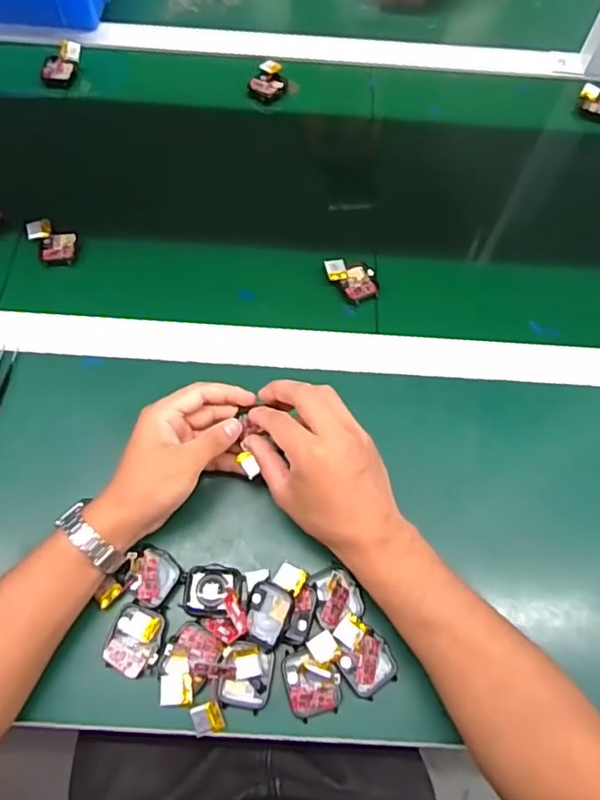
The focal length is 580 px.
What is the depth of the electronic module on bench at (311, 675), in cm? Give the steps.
Edge pixels: (317, 633), (317, 715)
Actual size ≈ 6.0 cm
Size in the image = 715 − 633 = 82 px
Distance = focal length × actual size / size in the image = 580 × 6.0 / 82 = 42.4 cm
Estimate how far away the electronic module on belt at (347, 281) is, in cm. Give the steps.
Edge pixels: (327, 279), (377, 279)
Actual size ≈ 5.0 cm
Size in the image = 377 − 327 = 50 px
Distance = focal length × actual size / size in the image = 580 × 5.0 / 50 = 58.0 cm
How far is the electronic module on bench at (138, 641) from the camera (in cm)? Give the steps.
Edge pixels: (154, 611), (124, 676)
Actual size ≈ 5.4 cm
Size in the image = √((154 − 124)² + (676 − 611)²) = 72 px
Distance = focal length × actual size / size in the image = 580 × 5.4 / 72 = 43.5 cm
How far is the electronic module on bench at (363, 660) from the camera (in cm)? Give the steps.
Edge pixels: (338, 638), (368, 699)
Actual size ≈ 5.1 cm
Size in the image = √((368 − 338)² + (699 − 638)²) = 68 px
Distance = focal length × actual size / size in the image = 580 × 5.1 / 68 = 43.5 cm
